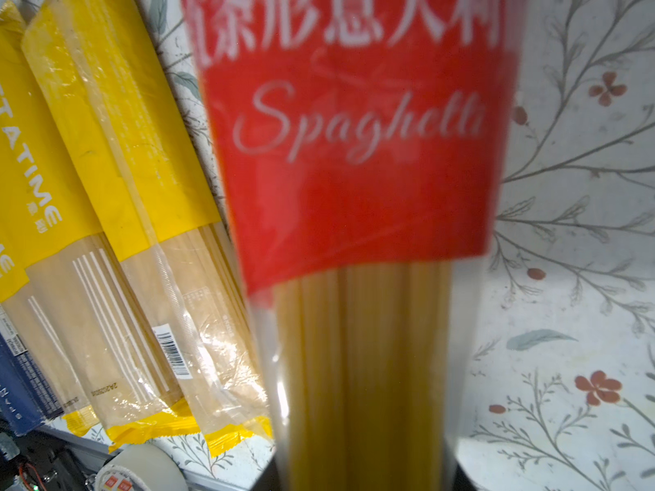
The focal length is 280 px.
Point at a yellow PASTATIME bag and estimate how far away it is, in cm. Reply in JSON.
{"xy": [116, 116], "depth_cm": 16.1}
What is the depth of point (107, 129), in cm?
16.3
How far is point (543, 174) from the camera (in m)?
0.127
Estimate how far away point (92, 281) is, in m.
0.195
